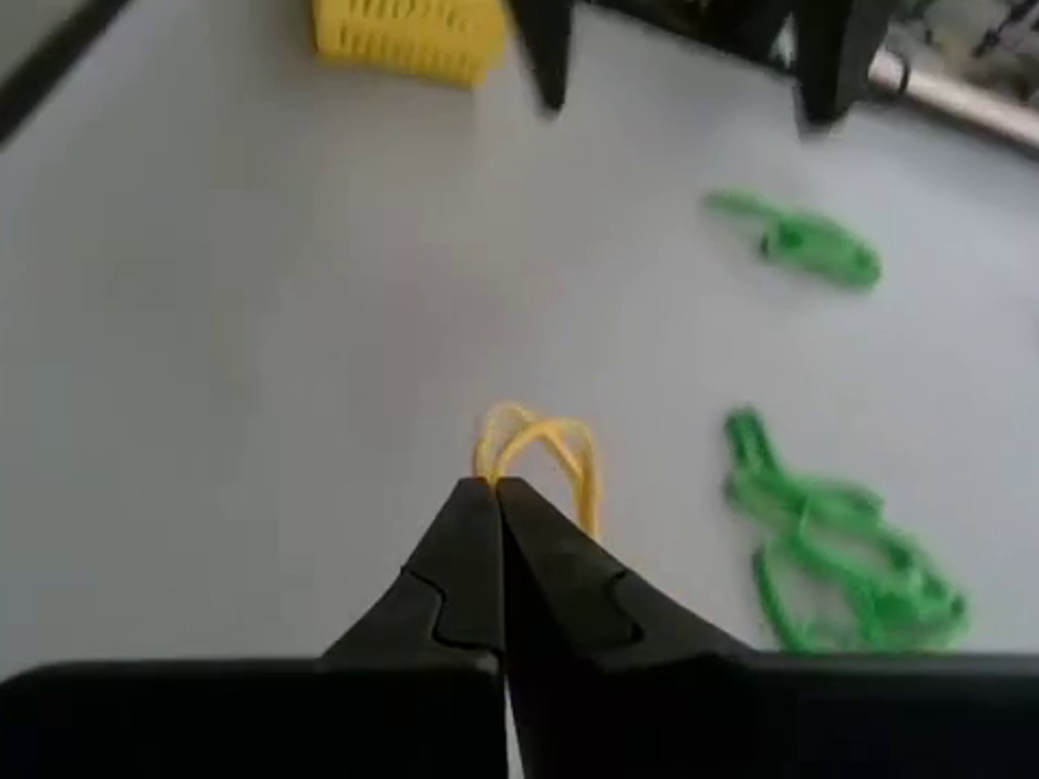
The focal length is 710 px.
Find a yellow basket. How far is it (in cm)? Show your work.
Position in the image: (433, 40)
Edge pixels: (319, 43), (503, 43)
Apparent size = 503 − 319 = 184 px
Real size ≈ 9.3 cm
Depth = focal length × real size ÷ apparent size = 710 × 9.3 ÷ 184 = 35.9 cm
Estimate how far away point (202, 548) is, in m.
0.20
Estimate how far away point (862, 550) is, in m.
0.27
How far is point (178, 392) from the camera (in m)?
0.22
